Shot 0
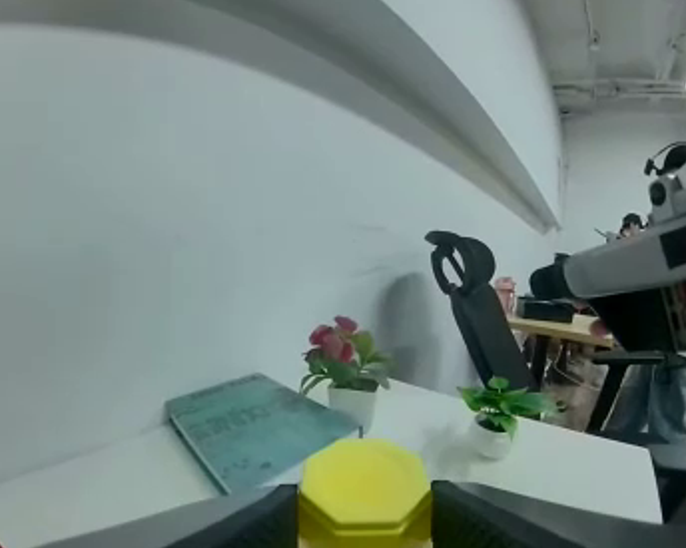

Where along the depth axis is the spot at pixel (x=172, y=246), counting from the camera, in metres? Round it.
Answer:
0.41 metres.
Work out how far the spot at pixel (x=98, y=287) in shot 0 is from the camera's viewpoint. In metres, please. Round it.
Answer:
0.34 metres.
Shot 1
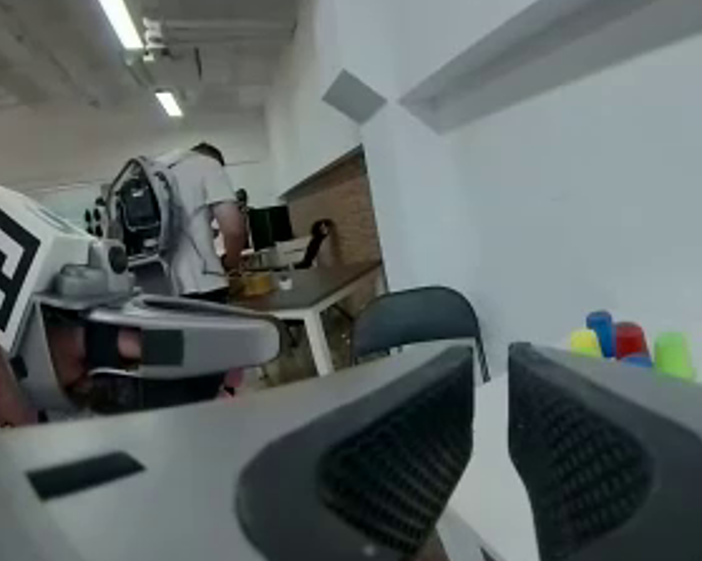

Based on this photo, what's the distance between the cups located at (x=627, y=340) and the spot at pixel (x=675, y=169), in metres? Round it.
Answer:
0.36 metres.
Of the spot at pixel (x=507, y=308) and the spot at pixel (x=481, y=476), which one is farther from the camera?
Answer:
The spot at pixel (x=507, y=308).
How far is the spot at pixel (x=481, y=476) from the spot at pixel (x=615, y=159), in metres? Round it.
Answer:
0.67 metres.
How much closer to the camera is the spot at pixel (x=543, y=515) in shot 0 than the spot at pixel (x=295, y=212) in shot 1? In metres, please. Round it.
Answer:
5.32 metres.
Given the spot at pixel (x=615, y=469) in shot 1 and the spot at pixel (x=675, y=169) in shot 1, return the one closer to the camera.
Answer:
The spot at pixel (x=615, y=469) in shot 1.
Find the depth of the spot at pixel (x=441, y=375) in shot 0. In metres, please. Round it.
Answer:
1.14 metres.
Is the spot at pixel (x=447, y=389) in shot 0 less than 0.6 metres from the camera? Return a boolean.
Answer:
False
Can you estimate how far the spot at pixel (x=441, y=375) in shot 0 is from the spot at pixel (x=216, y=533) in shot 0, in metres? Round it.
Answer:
1.22 metres.
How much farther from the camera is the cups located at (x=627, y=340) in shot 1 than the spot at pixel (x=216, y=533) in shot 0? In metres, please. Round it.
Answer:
0.47 metres.
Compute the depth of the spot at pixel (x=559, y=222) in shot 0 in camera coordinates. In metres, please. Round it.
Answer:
3.18 metres.
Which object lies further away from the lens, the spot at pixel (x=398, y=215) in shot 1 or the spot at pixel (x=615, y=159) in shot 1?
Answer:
The spot at pixel (x=398, y=215) in shot 1.
